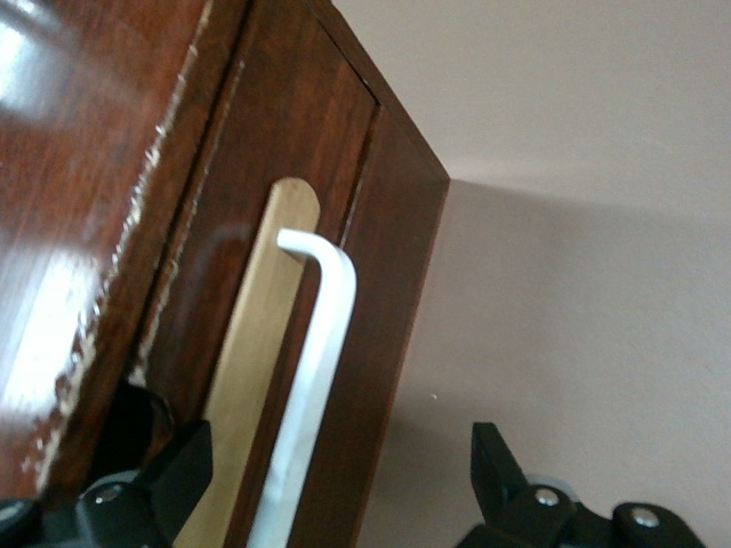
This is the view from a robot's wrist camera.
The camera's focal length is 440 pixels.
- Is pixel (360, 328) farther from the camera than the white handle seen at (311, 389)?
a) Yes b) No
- a
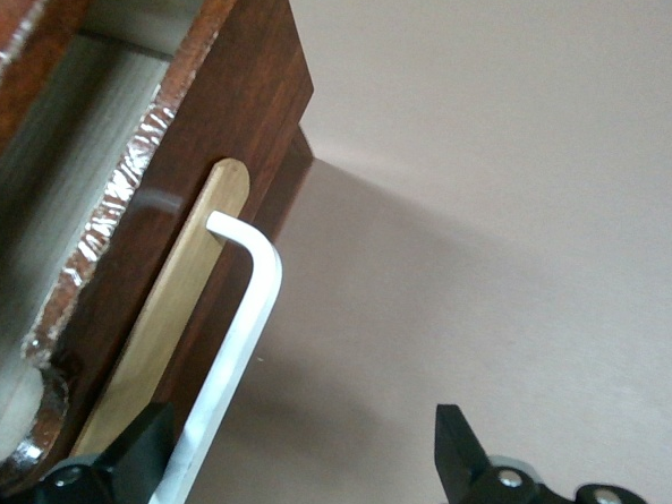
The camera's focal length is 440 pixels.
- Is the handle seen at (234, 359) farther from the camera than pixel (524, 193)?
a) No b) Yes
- a
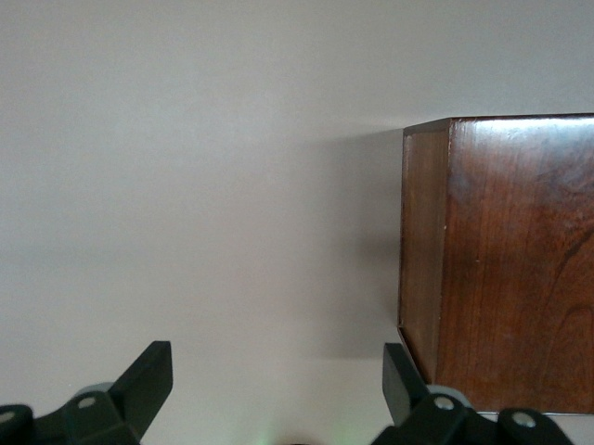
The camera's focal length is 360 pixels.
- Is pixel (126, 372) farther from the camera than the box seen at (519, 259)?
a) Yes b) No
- b
